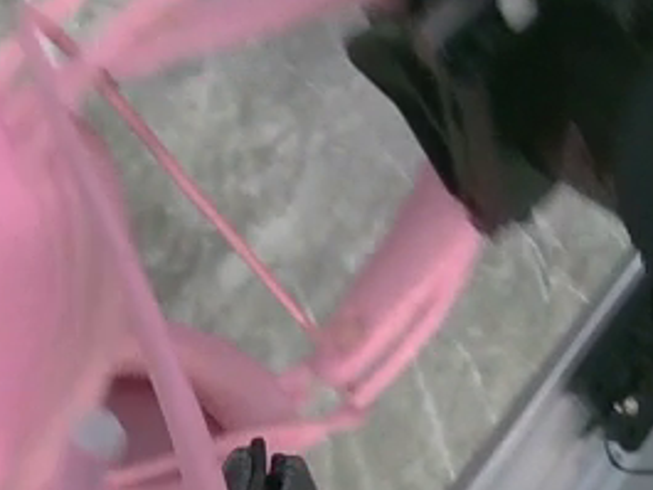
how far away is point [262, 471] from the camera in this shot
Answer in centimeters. About 12.9 centimeters.
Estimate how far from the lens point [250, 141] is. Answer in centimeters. About 47.1 centimeters.
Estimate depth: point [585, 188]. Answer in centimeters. Close to 24.6 centimeters.
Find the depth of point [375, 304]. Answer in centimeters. It's 34.4 centimeters away.
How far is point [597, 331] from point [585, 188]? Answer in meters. ~0.355 meters
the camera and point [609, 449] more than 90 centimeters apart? no
